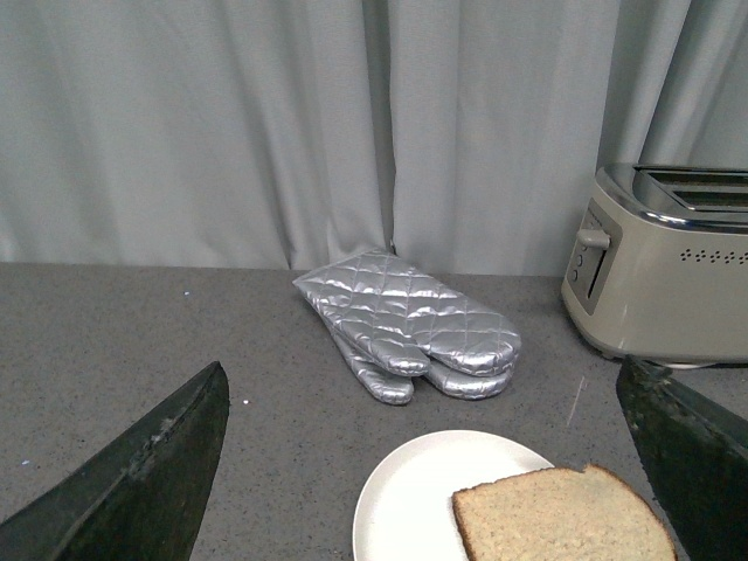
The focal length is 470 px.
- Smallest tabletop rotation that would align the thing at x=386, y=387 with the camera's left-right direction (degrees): 42
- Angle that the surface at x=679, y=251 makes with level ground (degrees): 86
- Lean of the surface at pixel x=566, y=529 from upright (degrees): 80
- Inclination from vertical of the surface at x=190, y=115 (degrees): 3
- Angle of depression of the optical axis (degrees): 32
